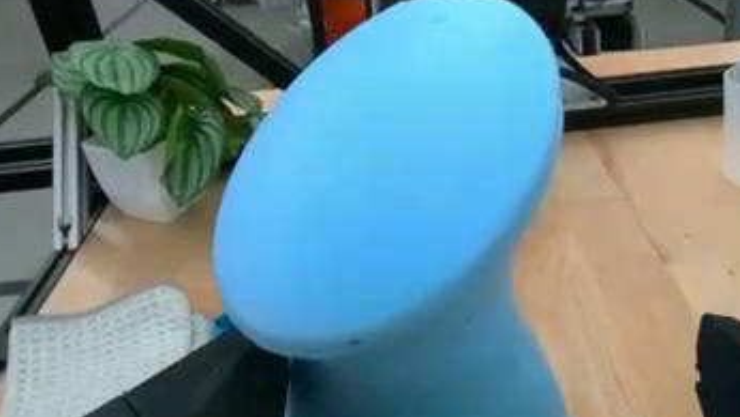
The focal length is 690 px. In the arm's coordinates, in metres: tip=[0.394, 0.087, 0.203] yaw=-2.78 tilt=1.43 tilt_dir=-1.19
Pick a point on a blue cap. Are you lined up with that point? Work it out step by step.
Blue cap: pixel (394, 240)
Going straight down, the gripper lands at: (499, 338)
Offset right in the picture ≈ -0.011 m
Offset up in the picture ≈ -0.015 m (as if seen from straight overhead; perspective puts the point's pixel above the landing spot)
Picture right, in the arm's axes = (cos(yaw), sin(yaw)) = (cos(-2.78), sin(-2.78)) = (-0.935, -0.354)
Picture up, in the arm's axes = (-sin(yaw), cos(yaw)) = (0.354, -0.935)
Move = offset right × picture right + offset up × picture up = -0.011 × (-0.935, -0.354) + (-0.015) × (0.354, -0.935) = (0.005, 0.018) m
New position = tip + move = (0.394, 0.087) + (0.005, 0.018) = (0.399, 0.105) m
Distance to move = √(0.005² + 0.018²) = 0.019 m
Lined up (within 0.02 m)? 0.019 < 0.02, so yes
